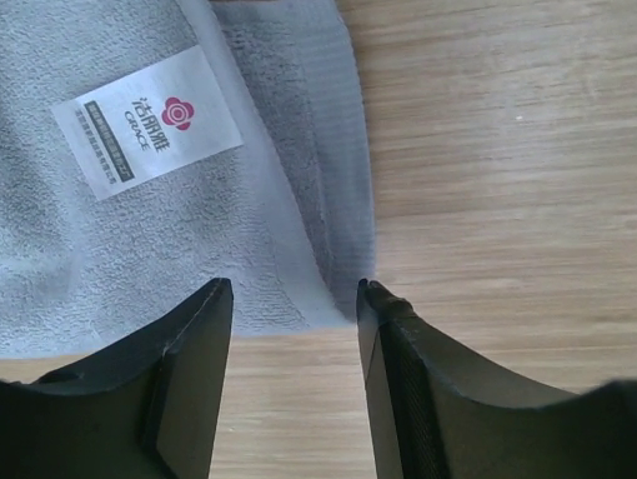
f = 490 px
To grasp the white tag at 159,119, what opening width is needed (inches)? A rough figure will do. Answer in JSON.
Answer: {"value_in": 1}
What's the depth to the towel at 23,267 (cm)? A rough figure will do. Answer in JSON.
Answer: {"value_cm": 17}
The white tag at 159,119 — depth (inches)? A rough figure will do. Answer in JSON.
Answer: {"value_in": 6}
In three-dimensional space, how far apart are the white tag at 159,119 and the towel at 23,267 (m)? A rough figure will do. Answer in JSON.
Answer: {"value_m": 0.08}
